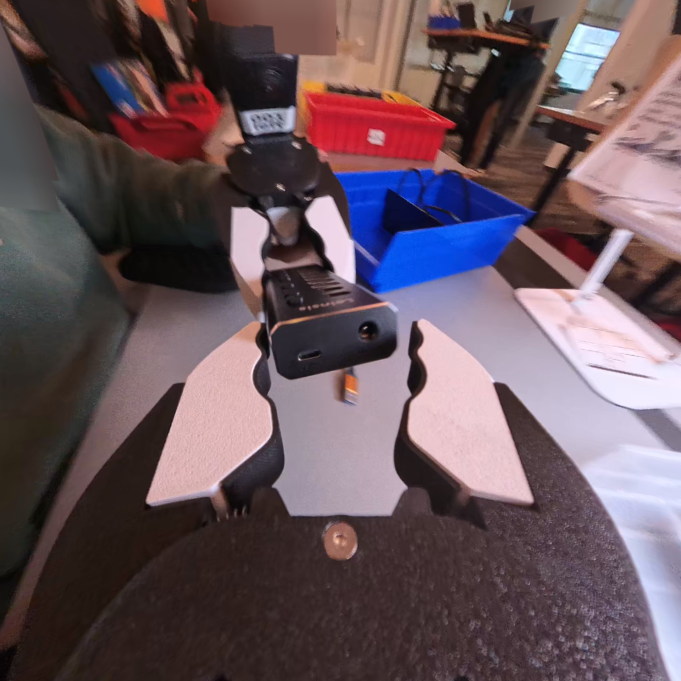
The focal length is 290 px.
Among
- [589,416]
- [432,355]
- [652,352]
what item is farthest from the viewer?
[652,352]

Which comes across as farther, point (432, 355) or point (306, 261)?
point (306, 261)

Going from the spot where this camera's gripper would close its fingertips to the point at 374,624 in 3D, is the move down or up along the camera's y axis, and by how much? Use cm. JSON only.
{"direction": "down", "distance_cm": 4.9}

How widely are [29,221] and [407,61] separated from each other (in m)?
6.415

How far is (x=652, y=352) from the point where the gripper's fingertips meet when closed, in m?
0.519

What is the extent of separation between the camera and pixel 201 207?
1.072ft

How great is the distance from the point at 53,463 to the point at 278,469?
9.24 inches

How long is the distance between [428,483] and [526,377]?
1.148 ft

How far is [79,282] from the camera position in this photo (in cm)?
27.2

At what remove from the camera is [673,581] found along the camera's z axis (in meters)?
0.222

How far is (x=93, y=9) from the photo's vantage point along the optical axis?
0.914 meters

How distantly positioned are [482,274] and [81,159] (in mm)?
572

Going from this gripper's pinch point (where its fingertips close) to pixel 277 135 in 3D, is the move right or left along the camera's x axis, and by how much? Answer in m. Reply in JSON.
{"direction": "left", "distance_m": 0.049}

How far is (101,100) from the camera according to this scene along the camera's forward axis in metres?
0.853

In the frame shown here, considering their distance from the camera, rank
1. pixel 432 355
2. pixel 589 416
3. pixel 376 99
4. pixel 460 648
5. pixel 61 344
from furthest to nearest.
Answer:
pixel 376 99 > pixel 589 416 > pixel 61 344 > pixel 432 355 > pixel 460 648

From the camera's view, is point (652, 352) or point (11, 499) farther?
point (652, 352)

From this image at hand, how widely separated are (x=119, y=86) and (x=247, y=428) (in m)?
1.316

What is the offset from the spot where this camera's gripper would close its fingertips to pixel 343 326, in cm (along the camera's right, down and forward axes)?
(0.2, 0.3, -3.6)

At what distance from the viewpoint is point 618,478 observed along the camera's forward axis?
21.6 cm

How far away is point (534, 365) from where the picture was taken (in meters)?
0.366

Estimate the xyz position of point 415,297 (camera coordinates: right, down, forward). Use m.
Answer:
(0.114, -0.065, 0.435)

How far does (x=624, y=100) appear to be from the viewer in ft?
5.704

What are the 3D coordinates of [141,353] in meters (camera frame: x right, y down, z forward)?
(-0.211, 0.014, 0.303)

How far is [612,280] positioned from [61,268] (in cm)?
303.4

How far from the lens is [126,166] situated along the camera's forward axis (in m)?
0.325

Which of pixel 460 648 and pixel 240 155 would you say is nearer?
pixel 460 648

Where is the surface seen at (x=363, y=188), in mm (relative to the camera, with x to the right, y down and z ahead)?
(41, -271, 510)
